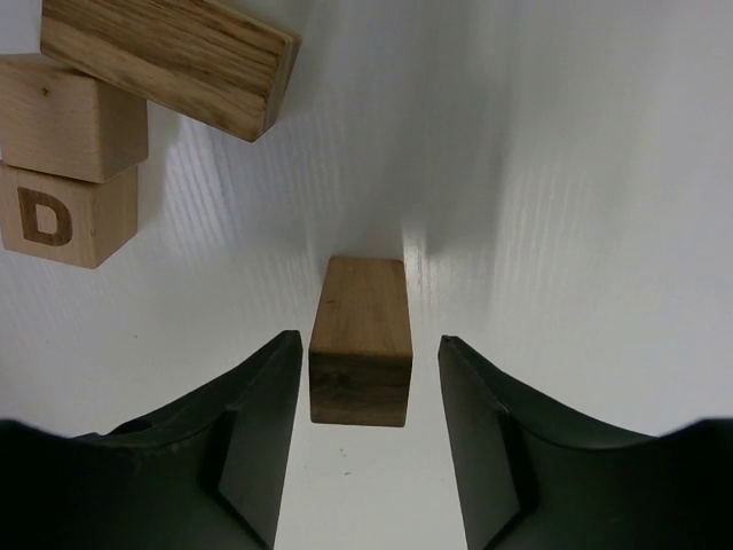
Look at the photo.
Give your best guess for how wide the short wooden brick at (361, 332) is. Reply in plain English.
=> The breadth of the short wooden brick at (361, 332) is about 1.1 in.
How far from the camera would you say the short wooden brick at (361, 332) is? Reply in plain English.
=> Seen from the camera, the short wooden brick at (361, 332) lies at a depth of 5.2 in.
